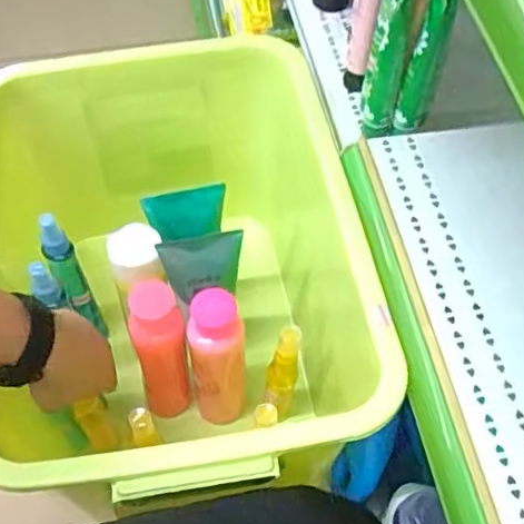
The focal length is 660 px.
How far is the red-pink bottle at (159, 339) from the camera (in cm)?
72.8
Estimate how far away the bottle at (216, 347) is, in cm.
71.4
